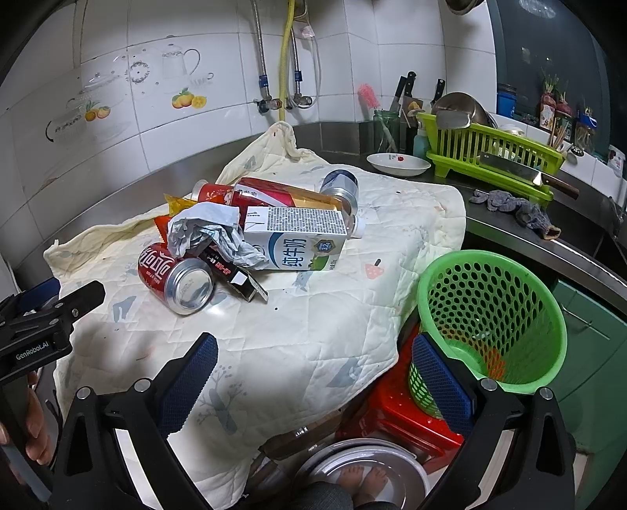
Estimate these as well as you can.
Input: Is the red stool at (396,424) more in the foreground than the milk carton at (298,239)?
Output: nope
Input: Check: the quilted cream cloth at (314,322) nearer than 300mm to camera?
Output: yep
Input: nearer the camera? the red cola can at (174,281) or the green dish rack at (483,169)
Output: The red cola can, by the look of it.
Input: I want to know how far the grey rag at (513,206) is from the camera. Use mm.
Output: It's about 381mm away.
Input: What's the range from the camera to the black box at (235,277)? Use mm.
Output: Roughly 233mm from the viewpoint.
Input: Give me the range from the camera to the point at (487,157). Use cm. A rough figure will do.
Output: About 44cm.
